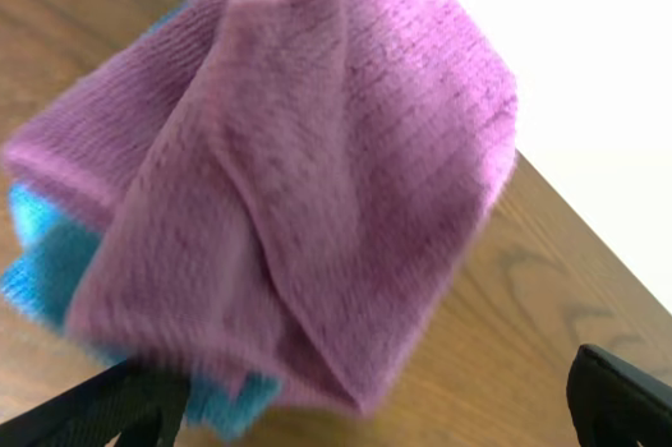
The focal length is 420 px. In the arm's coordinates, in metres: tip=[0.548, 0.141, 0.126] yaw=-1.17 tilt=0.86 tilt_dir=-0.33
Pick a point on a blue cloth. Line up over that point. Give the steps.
Blue cloth: pixel (37, 282)
Going straight down, the gripper lands at: (201, 318)
Offset right in the image ~ -0.062 m
Offset up in the image ~ 0.018 m
Image right, in the arm's axes = (cos(yaw), sin(yaw)) = (cos(-1.17), sin(-1.17)) = (0.390, -0.921)
Image up, in the arm's axes = (-sin(yaw), cos(yaw)) = (0.921, 0.390)
Move = offset right * image right + offset up * image up = -0.062 * (0.390, -0.921) + 0.018 * (0.921, 0.390) = (-0.008, 0.064) m
Target = tip + move = (0.548, 0.141) + (-0.008, 0.064) = (0.540, 0.205) m
Distance to move = sqrt((-0.008)**2 + 0.064**2) = 0.064 m
Lined up before the move (within 0.02 m)? 0.064 >= 0.02, so no
